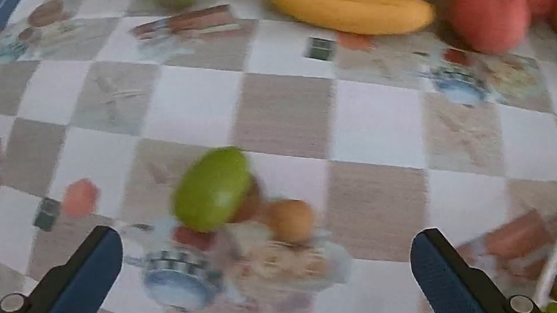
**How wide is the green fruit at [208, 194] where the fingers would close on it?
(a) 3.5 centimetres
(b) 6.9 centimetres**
(a) 3.5 centimetres

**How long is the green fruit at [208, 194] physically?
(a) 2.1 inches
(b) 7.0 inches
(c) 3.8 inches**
(a) 2.1 inches

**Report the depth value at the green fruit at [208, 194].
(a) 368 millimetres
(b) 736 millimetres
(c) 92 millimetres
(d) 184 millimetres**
(d) 184 millimetres

